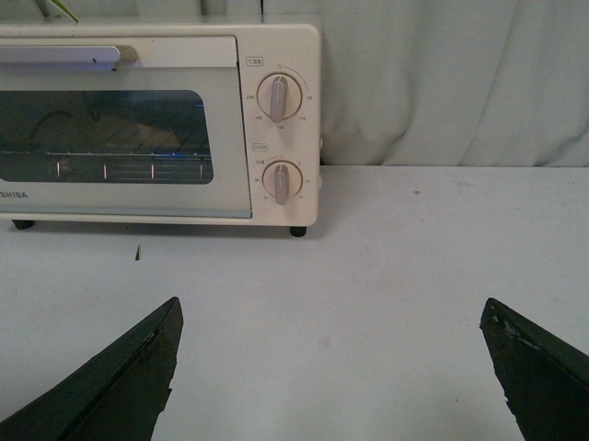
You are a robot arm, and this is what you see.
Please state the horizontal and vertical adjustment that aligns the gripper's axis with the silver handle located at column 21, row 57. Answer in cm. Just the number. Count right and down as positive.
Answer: (-22, -4)
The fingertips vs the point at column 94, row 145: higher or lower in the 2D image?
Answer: lower
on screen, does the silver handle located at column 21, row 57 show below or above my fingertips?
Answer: above
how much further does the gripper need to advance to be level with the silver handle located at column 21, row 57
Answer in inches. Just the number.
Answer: 9
